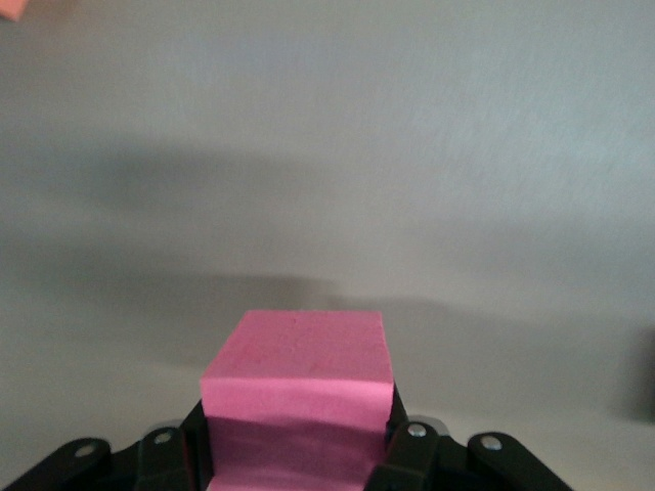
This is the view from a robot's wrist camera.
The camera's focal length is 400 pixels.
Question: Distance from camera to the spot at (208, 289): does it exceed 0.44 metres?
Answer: No

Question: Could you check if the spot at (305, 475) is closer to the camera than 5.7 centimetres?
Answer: No

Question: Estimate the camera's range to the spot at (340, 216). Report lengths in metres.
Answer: I'd estimate 0.224 metres.

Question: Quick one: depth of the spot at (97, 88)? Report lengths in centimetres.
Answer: It's about 21.6 centimetres away.

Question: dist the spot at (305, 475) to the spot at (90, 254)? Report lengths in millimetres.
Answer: About 189 millimetres, straight-line.

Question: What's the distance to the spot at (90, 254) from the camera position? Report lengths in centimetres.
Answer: Its depth is about 23.5 centimetres.

